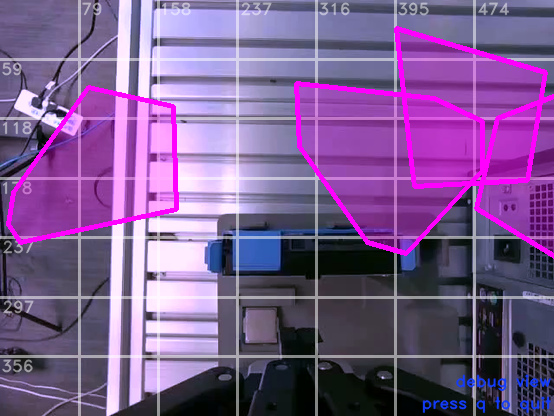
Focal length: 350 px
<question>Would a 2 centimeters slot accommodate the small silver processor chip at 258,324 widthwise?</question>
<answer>no</answer>
